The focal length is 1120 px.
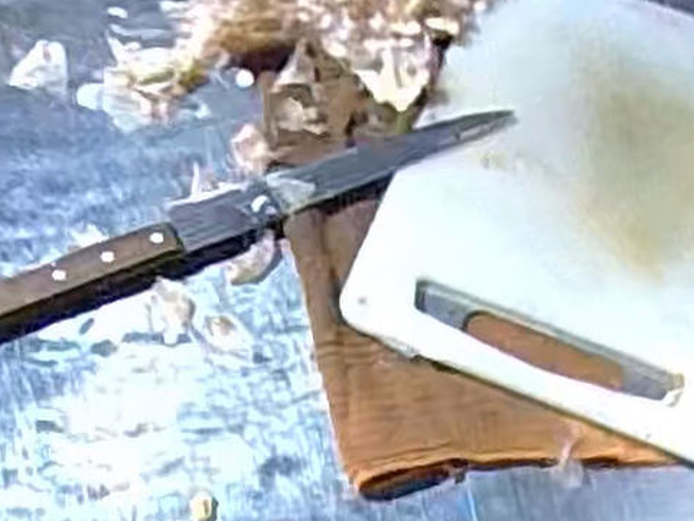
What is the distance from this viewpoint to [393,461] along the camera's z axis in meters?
0.61

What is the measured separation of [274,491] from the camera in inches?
23.77

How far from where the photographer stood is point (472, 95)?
74.9 cm

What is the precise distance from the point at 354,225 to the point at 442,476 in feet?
0.54

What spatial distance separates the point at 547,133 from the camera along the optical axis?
74.3cm

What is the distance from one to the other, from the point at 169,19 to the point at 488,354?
1.078 feet

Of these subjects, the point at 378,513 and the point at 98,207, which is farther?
the point at 98,207

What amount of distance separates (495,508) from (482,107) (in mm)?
271

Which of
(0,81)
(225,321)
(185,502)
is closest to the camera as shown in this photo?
(185,502)

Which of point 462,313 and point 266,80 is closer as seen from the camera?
point 462,313

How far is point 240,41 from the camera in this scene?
2.482ft

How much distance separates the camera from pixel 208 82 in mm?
741

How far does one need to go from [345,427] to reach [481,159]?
0.674ft

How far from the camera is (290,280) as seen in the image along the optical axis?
2.204 feet

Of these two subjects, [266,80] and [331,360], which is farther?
[266,80]

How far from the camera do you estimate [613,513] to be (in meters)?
0.62

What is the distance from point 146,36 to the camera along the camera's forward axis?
0.77 metres

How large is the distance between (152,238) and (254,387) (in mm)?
108

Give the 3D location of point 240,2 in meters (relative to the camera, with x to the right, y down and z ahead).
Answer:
(-0.073, -0.177, 0.761)

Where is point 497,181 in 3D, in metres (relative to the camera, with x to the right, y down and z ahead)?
(0.094, -0.050, 0.715)

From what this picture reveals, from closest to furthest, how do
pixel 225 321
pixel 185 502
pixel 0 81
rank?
pixel 185 502
pixel 225 321
pixel 0 81

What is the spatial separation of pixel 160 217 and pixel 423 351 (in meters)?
0.18

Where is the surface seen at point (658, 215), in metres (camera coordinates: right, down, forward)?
(0.195, -0.028, 0.717)
